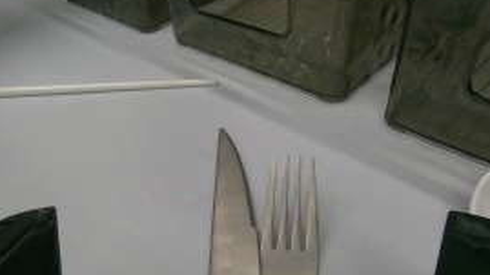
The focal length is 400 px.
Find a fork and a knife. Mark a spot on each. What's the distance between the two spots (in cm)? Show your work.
Fork: pixel (290, 259), depth ~ 16.0 cm
Knife: pixel (234, 272), depth ~ 15.9 cm
Gap across the image ~ 2.3 cm
Depth gap = 16.0 - 15.9 = 0.1 cm
Straight-line distance = sqrt(gap across the image**2 + depth gap**2) = sqrt(2.3**2 + 0.1**2) = 2.3 cm
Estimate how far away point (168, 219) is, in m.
0.185
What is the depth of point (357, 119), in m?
0.211
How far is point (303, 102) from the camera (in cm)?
22.8
